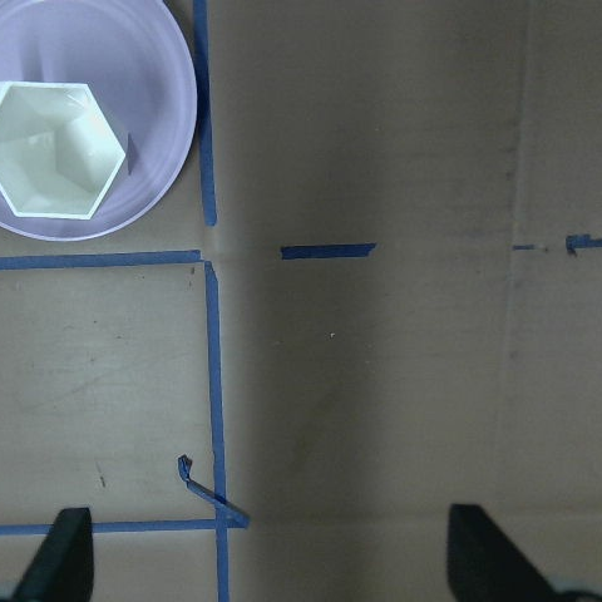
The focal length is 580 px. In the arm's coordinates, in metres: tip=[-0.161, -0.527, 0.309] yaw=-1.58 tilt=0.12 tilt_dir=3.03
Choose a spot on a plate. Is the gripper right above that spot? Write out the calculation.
Plate: pixel (119, 47)
Spot straight below the gripper: (248, 287)
Gap right in the image ≈ -0.094 m
Gap up in the image ≈ 0.179 m
Image right, in the arm's axes = (cos(yaw), sin(yaw)) = (cos(-1.58), sin(-1.58)) = (-0.009, -1.000)
Image up, in the arm's axes = (-sin(yaw), cos(yaw)) = (1.000, -0.009)
Move = gap right × image right + gap up × image up = -0.094 × (-0.009, -1.000) + 0.179 × (1.000, -0.009) = (0.180, 0.092) m
Target = tip + move = (-0.161, -0.527) + (0.180, 0.092) = (0.019, -0.435) m
Distance to move = √(0.180² + 0.092²) = 0.202 m
Lined up (within 0.02 m)? 0.202 ≥ 0.02, so no
